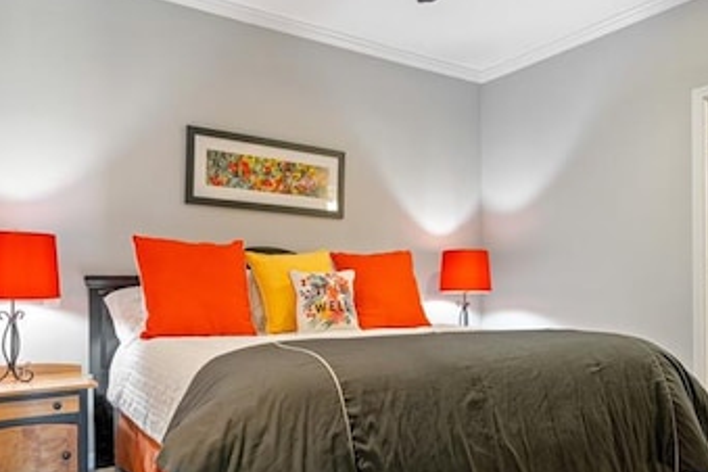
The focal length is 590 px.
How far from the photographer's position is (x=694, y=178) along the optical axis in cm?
339

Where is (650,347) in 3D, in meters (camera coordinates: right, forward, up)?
(1.20, 2.29, -0.45)

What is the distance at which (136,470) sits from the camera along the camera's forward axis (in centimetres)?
260

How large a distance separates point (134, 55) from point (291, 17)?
3.36ft

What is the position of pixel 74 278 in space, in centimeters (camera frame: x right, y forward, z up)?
(-145, 314, -24)

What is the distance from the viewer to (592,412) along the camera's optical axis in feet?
6.47

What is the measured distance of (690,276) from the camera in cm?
336

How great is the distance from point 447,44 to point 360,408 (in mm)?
3430

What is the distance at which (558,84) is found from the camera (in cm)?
428

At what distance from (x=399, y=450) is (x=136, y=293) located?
1.98 meters

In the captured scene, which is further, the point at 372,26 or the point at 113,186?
the point at 372,26

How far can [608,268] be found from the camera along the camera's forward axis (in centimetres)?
382

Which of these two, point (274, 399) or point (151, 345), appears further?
point (151, 345)

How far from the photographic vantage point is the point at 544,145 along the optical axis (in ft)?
14.3

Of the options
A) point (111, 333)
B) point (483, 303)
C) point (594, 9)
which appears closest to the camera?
point (111, 333)

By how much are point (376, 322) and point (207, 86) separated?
173 centimetres

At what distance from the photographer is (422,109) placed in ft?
15.1

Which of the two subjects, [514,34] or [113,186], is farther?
[514,34]

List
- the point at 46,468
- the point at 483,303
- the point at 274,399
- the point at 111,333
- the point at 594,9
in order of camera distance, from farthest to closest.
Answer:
the point at 483,303
the point at 594,9
the point at 111,333
the point at 46,468
the point at 274,399

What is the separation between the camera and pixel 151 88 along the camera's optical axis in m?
3.49

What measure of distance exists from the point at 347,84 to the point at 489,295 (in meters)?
1.94

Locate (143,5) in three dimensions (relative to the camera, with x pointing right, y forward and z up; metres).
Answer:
(-1.17, 3.52, 1.26)

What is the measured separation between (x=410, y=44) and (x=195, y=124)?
5.58ft
